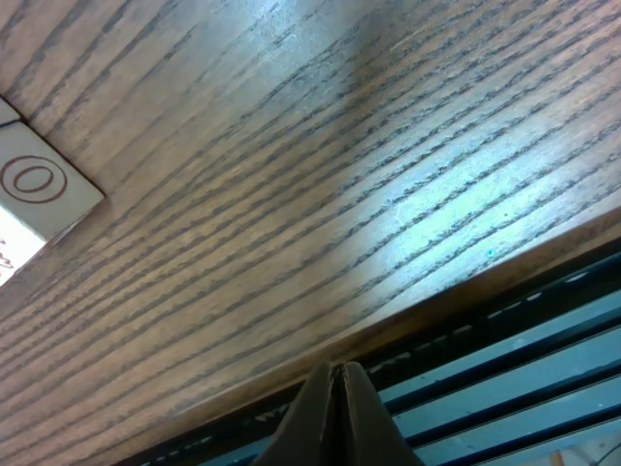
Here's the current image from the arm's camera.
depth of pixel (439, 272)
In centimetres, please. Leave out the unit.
13.6
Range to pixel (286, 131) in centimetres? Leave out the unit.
11.9
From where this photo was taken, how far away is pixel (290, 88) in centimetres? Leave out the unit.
11.4
